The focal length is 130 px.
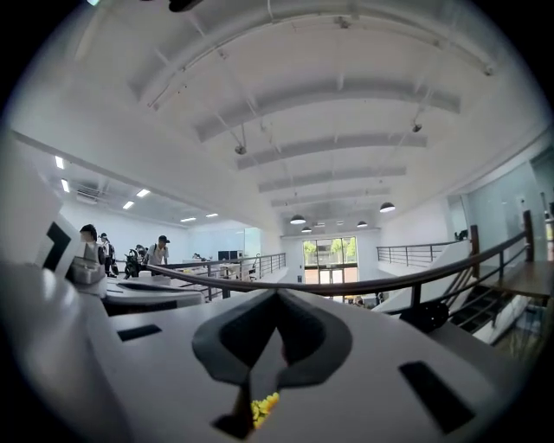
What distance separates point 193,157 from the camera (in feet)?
7.338

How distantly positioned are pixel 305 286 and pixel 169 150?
9.204 feet

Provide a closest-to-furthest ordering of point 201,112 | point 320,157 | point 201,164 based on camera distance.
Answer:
point 201,112, point 201,164, point 320,157

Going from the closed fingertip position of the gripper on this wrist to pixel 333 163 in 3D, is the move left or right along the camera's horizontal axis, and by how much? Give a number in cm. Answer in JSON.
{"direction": "right", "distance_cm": 174.0}

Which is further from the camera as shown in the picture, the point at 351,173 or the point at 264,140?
the point at 351,173

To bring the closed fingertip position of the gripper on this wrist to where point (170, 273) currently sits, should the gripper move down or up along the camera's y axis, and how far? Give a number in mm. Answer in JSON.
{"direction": "down", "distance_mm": 512}

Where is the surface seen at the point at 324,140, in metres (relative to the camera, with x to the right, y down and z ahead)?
(1.175, -2.107, 2.879)

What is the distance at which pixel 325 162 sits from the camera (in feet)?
11.993

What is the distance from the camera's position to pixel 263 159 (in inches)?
133.75

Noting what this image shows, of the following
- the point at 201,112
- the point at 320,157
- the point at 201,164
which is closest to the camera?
the point at 201,112

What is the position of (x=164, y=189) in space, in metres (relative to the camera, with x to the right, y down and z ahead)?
(-1.841, -0.552, 1.695)

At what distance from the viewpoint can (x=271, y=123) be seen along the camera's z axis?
7.667 feet

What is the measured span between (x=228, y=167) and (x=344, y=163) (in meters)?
3.462

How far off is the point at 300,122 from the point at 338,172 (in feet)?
8.208

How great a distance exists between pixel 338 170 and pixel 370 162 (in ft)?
3.578

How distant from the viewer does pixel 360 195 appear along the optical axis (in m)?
4.964

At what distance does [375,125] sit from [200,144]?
3.939 metres

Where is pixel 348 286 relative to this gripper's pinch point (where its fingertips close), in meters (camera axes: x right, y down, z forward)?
(0.463, 0.353, 0.630)

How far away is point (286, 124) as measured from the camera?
237.8cm

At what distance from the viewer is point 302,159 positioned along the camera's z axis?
357.1cm

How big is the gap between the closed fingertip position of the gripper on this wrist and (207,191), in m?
3.116

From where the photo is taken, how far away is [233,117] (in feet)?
6.577

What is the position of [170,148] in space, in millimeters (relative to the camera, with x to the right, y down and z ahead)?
(-1870, -1315, 1706)

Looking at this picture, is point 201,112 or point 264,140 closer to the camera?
point 201,112

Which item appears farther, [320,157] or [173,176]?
[320,157]

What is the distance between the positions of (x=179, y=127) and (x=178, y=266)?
2558 mm

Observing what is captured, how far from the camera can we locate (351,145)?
279.8 centimetres
